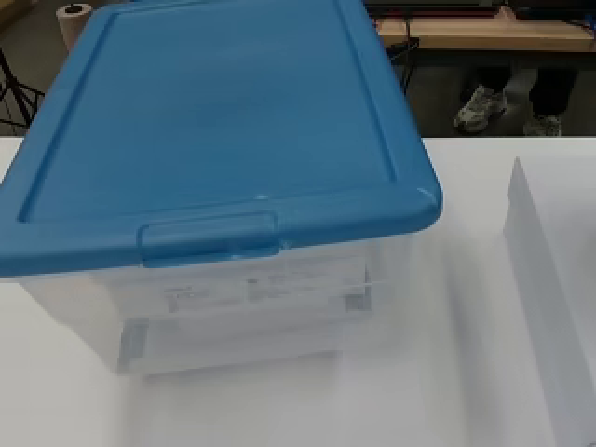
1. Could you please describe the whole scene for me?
A clear plastic storage container with a blue lid is seen over a white table, with a whitish upright panel on the right. In the background there is a wooden work surface, and a person's shoes are visible beneath it.
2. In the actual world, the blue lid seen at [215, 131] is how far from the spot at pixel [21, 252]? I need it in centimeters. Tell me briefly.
I'd say 17.7 cm.
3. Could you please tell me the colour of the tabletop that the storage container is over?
White
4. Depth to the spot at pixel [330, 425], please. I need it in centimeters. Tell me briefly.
About 46.0 cm.
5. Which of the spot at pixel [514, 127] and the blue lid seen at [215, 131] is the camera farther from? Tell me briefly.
My answer is the spot at pixel [514, 127].
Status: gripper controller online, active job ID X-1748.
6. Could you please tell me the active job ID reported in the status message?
X-1748
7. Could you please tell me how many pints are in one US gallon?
8 US pints
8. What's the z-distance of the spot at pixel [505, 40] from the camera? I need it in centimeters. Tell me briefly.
It's roughly 115.2 cm from the lens.
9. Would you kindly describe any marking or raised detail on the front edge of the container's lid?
There is a raised, rounded rectangular outline like a latch or tab on the front edge.
